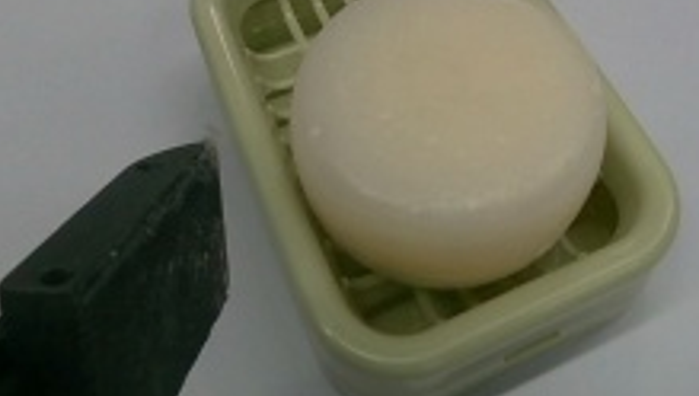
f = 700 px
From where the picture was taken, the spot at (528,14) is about 147 mm away.
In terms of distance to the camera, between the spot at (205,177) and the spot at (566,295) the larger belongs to the spot at (566,295).
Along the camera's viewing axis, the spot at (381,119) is 137 mm out.
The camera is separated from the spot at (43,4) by 223 mm.
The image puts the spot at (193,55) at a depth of 211 mm.
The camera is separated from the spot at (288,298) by 175 mm.
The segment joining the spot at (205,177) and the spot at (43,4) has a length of 165 mm.
